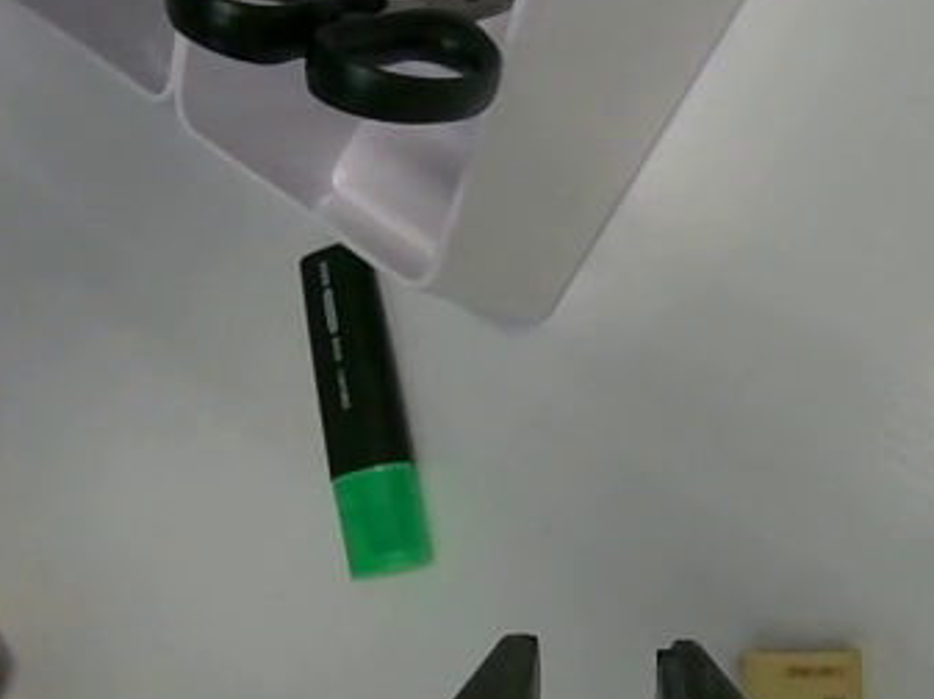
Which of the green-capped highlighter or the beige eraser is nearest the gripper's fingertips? My pick is the beige eraser.
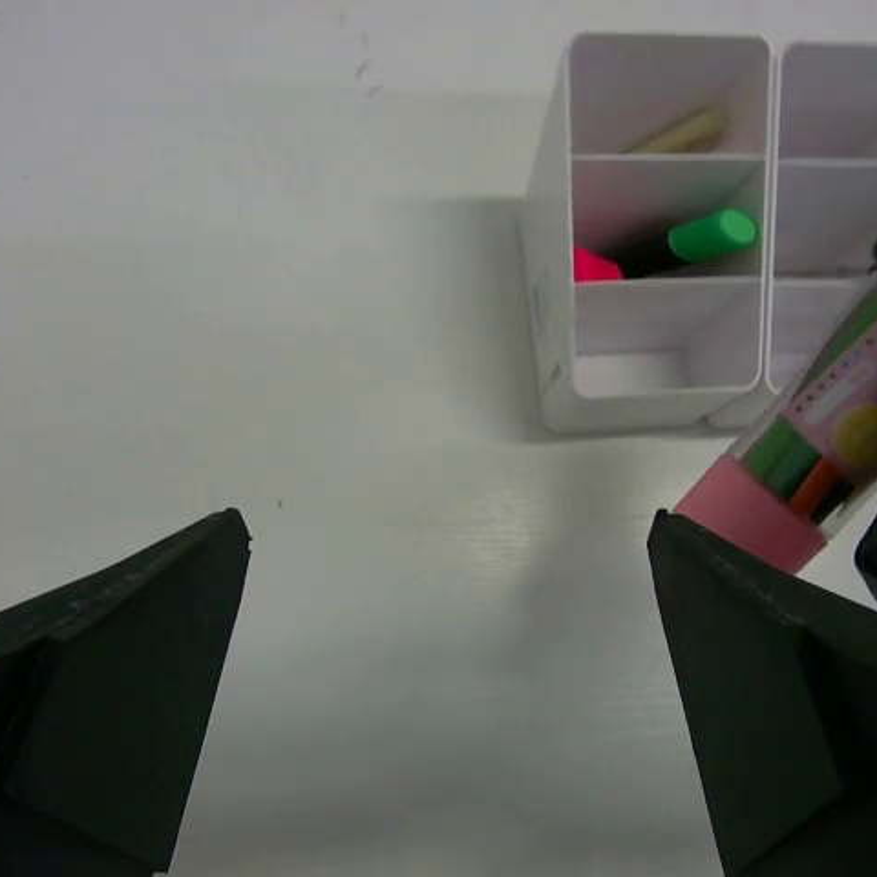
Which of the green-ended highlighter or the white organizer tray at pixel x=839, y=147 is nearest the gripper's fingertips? My pick is the green-ended highlighter.
